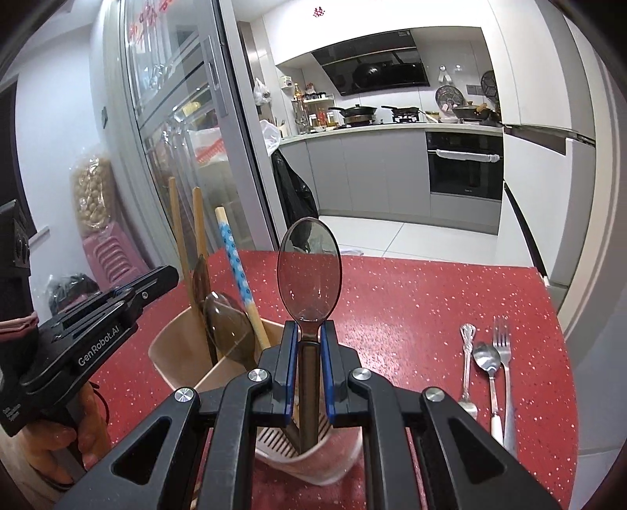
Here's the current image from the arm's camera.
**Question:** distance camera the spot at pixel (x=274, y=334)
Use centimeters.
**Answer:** about 16.5 cm

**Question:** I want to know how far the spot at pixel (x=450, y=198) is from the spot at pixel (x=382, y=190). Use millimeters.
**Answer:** about 548 mm

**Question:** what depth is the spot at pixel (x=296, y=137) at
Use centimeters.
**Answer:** about 194.6 cm

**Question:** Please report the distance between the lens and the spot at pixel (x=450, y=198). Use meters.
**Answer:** about 1.475 m

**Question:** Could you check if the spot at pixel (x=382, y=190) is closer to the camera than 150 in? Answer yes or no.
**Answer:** yes

